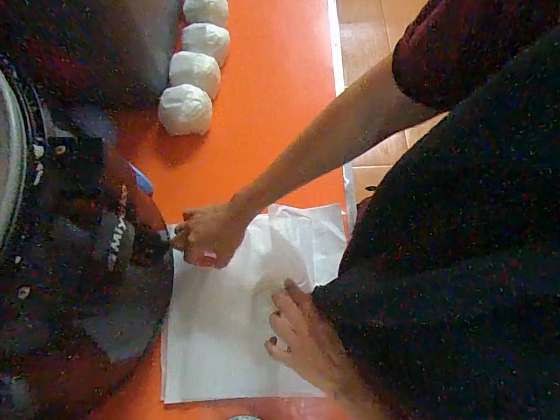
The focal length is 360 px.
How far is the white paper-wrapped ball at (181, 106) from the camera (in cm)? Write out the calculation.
Opposite edges: (157, 111), (213, 111)
Physical size ~ 9.2 cm
Size in the image = 213 - 157 = 56 px
Depth = focal length * physical size / size in the image = 360 * 9.2 / 56 = 59.1 cm
